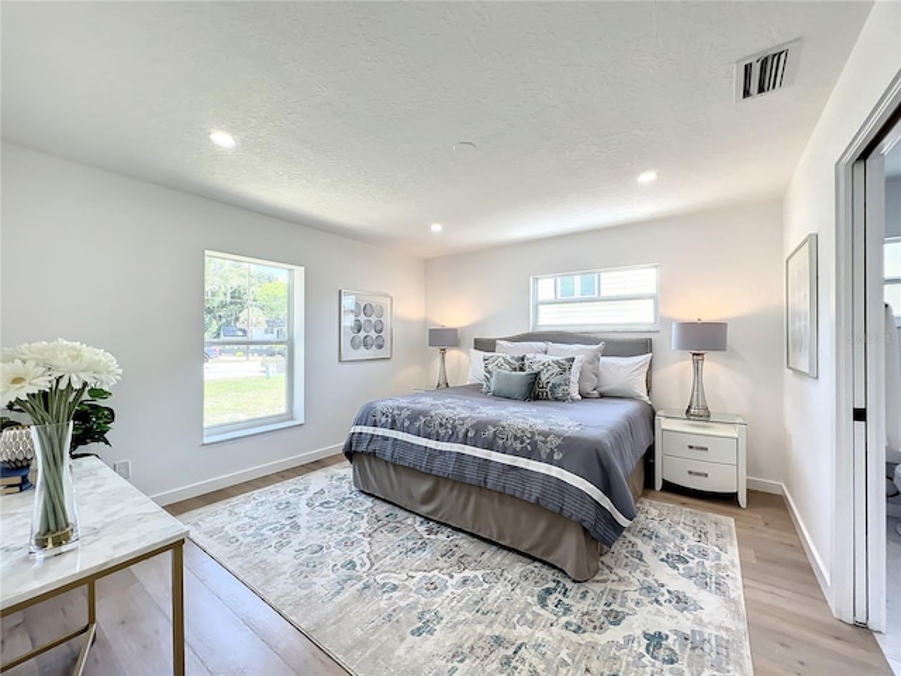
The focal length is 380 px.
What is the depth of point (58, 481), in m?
1.003
